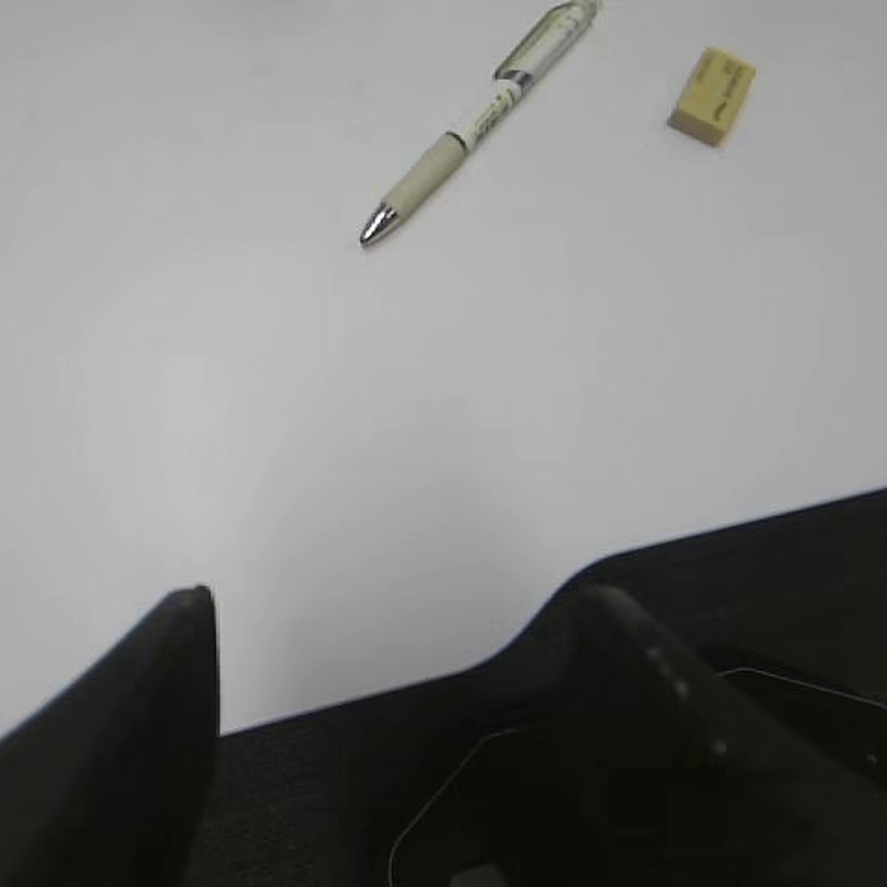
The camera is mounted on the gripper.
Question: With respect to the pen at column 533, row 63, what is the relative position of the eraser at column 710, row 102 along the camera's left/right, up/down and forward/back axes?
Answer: 0.066 meters right, 0.017 meters down, 0.005 meters back.

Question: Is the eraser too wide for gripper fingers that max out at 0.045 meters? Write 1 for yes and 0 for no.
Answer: 0

